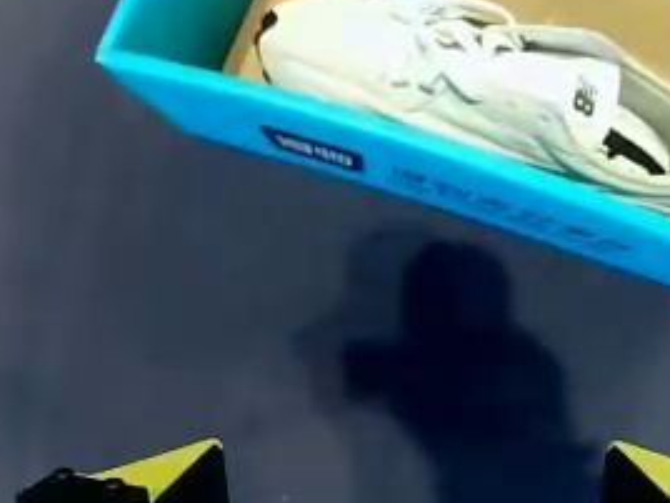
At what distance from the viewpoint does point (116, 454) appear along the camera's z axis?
357mm

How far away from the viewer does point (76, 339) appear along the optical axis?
36.2 cm

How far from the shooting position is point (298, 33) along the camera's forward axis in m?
0.286

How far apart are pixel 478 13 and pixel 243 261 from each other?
0.215 metres

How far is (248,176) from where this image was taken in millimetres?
355

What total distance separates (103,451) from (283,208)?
0.232 m

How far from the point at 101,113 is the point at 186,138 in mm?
79

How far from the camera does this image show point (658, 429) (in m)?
0.324

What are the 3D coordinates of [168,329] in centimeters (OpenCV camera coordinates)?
(-11.8, 5.3, 35.6)

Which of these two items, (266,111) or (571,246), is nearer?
(266,111)

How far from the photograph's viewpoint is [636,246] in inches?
9.48

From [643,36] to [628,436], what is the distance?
0.309 meters

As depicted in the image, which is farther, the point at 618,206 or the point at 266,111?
the point at 266,111

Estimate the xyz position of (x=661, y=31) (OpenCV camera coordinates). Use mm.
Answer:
(250, -178, 330)

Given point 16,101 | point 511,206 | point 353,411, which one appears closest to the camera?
point 511,206

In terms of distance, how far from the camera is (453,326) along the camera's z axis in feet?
1.115

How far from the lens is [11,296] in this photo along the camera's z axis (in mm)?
368

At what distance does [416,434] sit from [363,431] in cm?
3.6

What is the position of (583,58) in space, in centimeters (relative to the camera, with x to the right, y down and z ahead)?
(12.9, -10.4, 24.4)

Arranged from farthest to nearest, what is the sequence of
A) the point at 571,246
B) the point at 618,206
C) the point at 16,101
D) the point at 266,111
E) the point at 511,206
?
the point at 16,101
the point at 571,246
the point at 511,206
the point at 266,111
the point at 618,206

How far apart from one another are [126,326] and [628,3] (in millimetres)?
452

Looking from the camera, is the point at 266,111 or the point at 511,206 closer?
the point at 266,111

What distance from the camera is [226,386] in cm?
35.1
